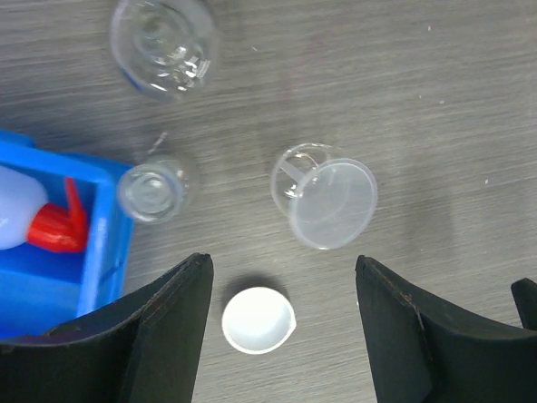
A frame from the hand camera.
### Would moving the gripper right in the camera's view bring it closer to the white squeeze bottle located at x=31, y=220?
no

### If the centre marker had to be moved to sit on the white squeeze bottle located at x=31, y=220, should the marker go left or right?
left

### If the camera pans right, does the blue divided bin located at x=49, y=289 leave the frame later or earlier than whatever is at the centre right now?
earlier

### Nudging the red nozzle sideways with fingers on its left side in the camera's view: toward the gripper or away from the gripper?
toward the gripper

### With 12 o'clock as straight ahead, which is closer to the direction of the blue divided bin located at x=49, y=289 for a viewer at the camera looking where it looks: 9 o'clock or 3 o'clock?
9 o'clock

